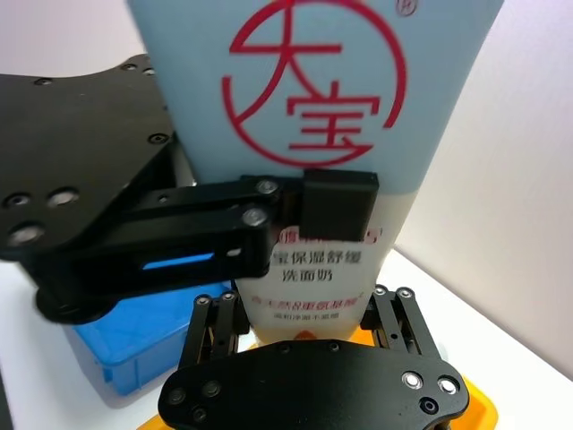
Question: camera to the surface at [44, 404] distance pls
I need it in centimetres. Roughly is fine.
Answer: Roughly 30 centimetres from the viewpoint.

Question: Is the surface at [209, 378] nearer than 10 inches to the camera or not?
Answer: Yes.

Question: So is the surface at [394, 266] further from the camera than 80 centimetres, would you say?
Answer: No.

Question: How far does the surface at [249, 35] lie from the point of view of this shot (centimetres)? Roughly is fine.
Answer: 7 centimetres, roughly.

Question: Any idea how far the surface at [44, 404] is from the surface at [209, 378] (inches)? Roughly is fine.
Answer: I'd say 11 inches.

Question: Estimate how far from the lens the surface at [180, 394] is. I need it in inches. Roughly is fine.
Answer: About 4 inches.

